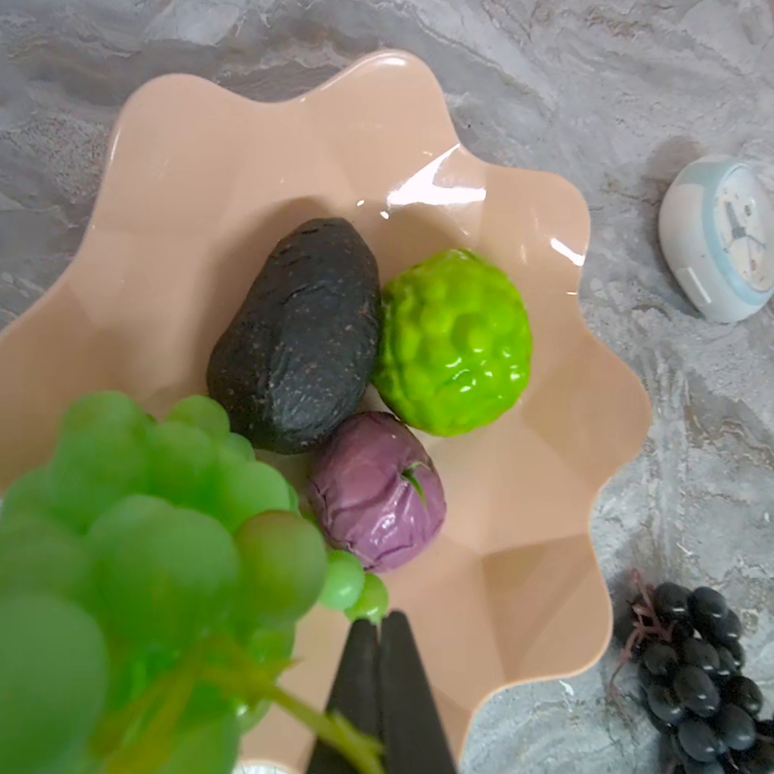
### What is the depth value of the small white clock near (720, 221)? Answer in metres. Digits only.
0.343

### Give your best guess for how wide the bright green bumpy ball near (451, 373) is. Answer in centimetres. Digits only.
5.7

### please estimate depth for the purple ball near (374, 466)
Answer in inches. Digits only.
7.7

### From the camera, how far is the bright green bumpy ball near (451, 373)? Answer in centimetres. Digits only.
19.1

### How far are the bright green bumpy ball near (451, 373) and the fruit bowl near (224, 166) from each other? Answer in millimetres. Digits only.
109

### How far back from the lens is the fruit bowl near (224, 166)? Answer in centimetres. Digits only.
19.0

